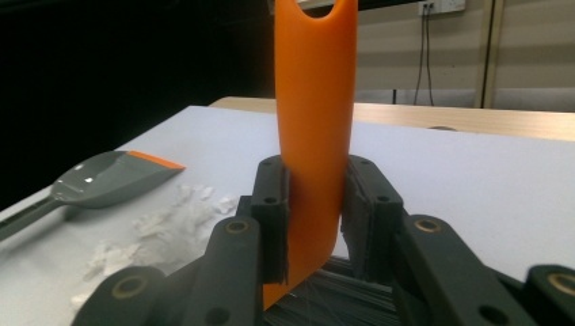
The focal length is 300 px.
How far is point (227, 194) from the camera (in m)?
0.364
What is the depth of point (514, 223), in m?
0.233
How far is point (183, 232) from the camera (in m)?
0.322
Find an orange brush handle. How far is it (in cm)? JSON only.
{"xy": [313, 40], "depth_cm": 7.2}
